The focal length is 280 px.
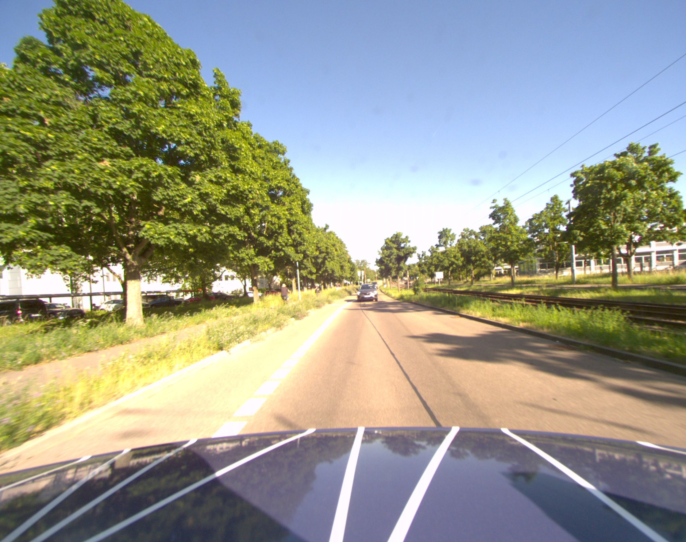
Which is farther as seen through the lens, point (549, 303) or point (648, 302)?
point (549, 303)

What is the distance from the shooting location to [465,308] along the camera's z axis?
12489 millimetres

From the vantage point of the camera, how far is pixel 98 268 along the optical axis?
48.5 feet

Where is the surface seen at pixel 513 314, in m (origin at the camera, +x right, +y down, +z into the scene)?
(6.56, 1.66, 10.19)

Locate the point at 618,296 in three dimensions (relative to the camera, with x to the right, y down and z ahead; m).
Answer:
(15.54, 1.44, 14.60)

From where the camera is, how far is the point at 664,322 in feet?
28.2

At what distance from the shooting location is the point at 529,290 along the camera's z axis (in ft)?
79.7

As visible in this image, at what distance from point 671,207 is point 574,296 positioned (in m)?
18.5

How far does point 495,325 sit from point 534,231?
38.3m

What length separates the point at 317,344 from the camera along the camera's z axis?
806 cm

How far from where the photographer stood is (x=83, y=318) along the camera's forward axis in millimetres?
21207

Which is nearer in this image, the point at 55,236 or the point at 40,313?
the point at 55,236

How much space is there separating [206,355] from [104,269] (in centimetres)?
1184

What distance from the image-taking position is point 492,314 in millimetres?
10770

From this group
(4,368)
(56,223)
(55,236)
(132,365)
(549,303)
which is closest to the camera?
(132,365)

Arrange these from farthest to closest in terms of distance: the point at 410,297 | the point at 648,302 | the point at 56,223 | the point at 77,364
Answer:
the point at 410,297 > the point at 648,302 > the point at 56,223 > the point at 77,364

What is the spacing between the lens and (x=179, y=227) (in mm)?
9795

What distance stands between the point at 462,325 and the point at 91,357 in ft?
36.7

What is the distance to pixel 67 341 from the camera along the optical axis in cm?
768

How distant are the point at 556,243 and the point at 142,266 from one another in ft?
159

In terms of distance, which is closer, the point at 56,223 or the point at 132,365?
the point at 132,365

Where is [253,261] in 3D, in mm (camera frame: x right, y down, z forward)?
(-6452, -635, 20999)

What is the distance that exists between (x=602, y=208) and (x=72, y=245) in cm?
2666
